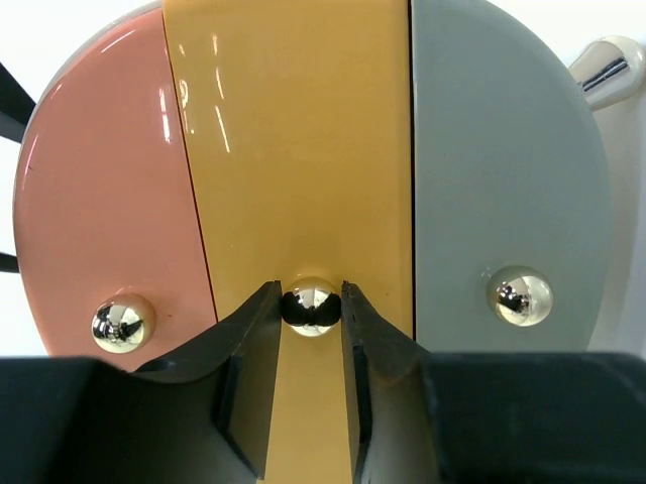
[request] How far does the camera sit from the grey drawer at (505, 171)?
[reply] around 14.0cm
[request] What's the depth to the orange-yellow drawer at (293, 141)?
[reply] around 13.8cm
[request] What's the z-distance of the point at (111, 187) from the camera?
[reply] around 14.3cm
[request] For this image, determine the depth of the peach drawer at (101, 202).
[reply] around 14.5cm
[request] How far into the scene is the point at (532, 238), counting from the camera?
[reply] around 14.6cm
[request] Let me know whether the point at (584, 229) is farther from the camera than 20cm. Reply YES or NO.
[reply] NO
